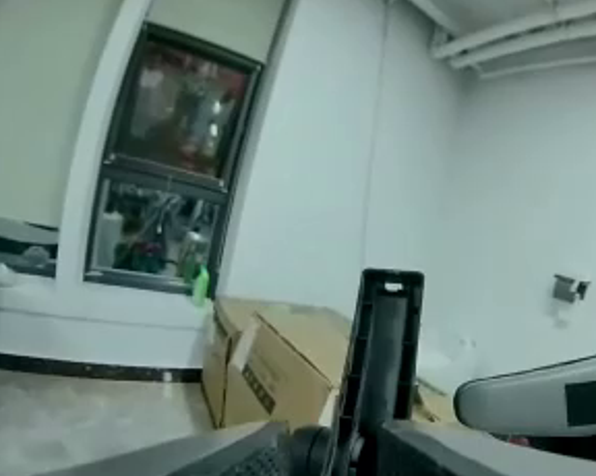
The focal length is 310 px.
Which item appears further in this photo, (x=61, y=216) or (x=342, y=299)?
(x=342, y=299)

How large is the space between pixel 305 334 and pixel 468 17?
2511 mm

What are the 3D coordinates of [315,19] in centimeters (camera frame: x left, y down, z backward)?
(-8.0, -131.7, -169.5)

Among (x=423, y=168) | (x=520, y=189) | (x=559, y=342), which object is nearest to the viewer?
(x=559, y=342)

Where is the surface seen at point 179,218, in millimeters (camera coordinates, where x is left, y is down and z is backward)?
(703, -122, -1813)

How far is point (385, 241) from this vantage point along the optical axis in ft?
6.816

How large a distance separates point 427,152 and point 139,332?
86.74 inches

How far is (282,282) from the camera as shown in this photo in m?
1.795

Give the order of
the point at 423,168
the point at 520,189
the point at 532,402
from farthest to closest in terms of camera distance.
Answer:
the point at 423,168 > the point at 520,189 > the point at 532,402

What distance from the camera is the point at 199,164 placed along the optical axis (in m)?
1.818

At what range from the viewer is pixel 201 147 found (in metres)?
1.808

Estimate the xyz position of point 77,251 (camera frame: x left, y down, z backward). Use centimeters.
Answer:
(107.1, 4.8, -137.4)

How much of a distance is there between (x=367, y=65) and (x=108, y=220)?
1.818m

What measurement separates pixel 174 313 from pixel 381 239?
137.1cm

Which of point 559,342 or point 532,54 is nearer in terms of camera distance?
point 559,342

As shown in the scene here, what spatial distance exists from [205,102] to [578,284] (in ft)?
7.661

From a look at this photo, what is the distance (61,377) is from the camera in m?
1.329

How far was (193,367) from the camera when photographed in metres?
1.652

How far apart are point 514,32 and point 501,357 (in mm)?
2117

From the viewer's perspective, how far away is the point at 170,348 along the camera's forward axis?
1.590 m

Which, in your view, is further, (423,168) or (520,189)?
(423,168)

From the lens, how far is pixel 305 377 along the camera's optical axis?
71.8cm

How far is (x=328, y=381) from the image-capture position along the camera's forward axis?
0.659 meters
